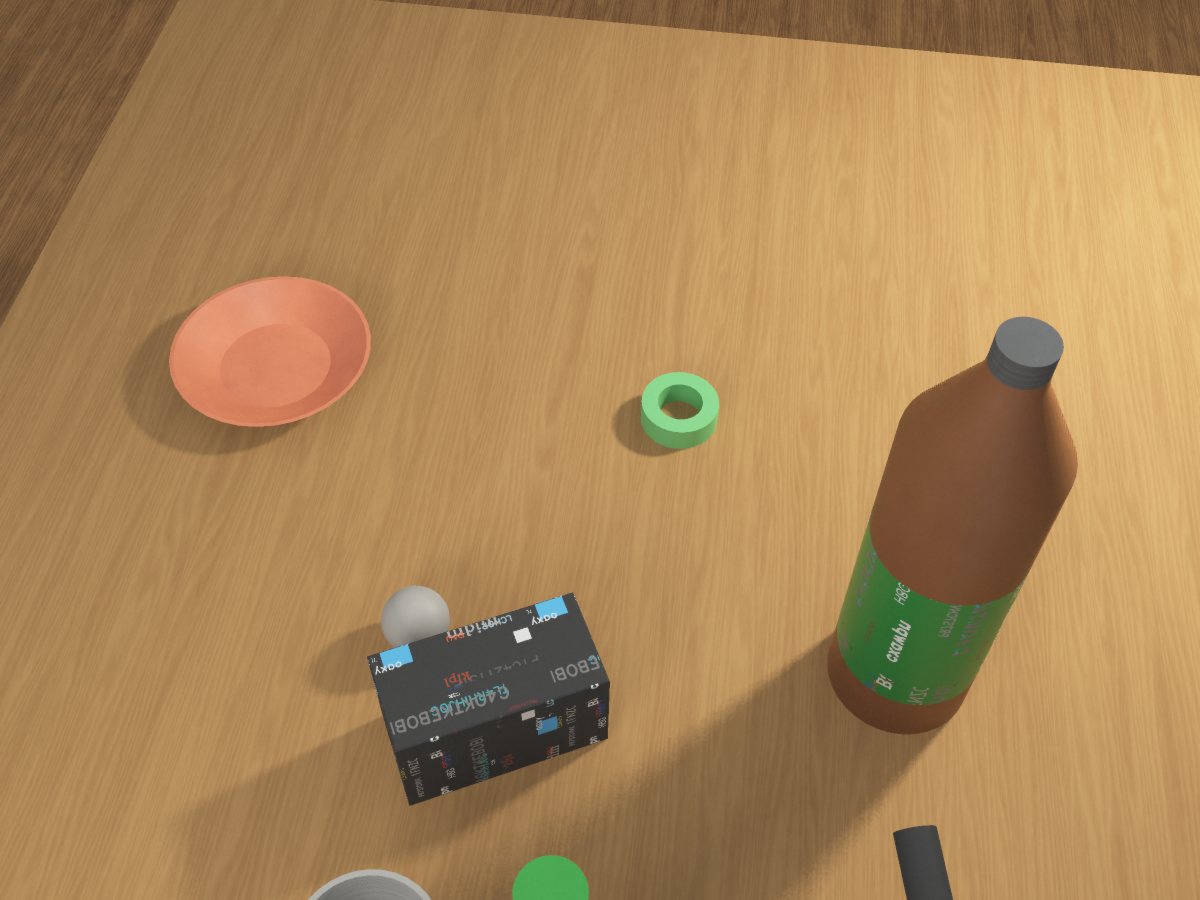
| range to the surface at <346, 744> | 80.9cm |
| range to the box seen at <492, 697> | 74.5cm |
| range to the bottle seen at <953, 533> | 64.7cm |
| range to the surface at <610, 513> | 91.3cm |
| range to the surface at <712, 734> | 81.6cm |
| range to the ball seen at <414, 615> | 81.6cm |
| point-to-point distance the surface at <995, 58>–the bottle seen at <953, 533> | 72.1cm |
